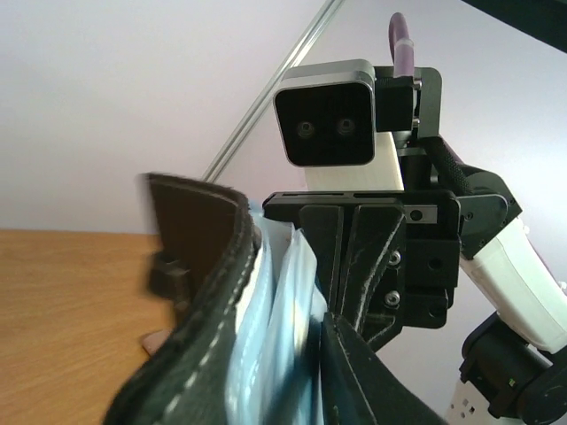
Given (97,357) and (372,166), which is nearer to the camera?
(372,166)

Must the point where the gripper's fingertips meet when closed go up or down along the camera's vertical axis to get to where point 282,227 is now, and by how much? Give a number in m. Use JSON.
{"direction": "up", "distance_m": 0.028}

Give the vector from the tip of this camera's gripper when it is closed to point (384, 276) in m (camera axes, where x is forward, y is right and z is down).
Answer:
(0.067, 0.048, -0.003)

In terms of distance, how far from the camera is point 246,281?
0.072 meters

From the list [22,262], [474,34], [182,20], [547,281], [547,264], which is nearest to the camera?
[547,281]

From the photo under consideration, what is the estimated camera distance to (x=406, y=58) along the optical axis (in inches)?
7.09

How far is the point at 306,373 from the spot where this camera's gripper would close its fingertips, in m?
0.014

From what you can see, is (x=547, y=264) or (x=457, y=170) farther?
(x=547, y=264)

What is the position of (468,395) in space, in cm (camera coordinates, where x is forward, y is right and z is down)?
(40.7, 22.3, 22.0)

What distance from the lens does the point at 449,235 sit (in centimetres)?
17.3

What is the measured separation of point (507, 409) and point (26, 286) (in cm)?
66.8

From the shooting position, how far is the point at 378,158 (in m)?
0.172

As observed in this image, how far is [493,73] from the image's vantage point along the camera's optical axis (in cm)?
73.6

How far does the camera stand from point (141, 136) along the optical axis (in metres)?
0.725

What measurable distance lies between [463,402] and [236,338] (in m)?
0.461

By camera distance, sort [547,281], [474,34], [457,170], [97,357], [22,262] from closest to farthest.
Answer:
[457,170]
[547,281]
[97,357]
[22,262]
[474,34]

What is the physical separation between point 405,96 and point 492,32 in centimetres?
79.0

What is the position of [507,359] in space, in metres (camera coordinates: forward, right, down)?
(0.377, 0.248, 0.165)

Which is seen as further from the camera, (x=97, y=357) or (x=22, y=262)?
(x=22, y=262)

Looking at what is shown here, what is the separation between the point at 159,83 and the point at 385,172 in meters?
0.620

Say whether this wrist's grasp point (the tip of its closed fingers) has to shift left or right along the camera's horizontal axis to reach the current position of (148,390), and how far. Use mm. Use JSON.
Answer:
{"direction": "left", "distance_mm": 18}

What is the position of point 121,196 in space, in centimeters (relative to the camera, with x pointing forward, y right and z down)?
(78.8, -36.3, -3.2)

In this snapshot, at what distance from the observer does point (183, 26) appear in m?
0.637

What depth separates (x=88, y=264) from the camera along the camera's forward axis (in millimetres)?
676

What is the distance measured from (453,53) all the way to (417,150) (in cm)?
67.1

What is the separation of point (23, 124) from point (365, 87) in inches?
23.47

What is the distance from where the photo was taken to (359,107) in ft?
0.479
